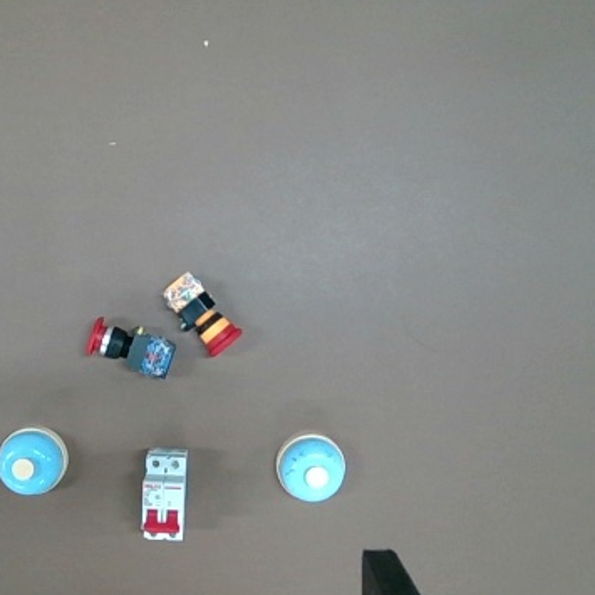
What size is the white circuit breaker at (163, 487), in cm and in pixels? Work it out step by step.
True size ≈ 7.7 cm
Opposite edges: (161, 538), (166, 449)
Apparent size = √((166 − 161)² + (538 − 449)²) = 89 px
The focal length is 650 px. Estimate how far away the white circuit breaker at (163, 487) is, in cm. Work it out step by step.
Depth = focal length × true size / apparent size = 650 × 7.7 / 89 = 56.2 cm
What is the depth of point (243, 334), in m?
0.62
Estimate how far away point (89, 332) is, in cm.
61.8
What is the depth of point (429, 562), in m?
0.63
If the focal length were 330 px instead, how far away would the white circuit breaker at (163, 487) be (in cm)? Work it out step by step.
Depth = focal length × true size / apparent size = 330 × 7.7 / 89 = 28.6 cm
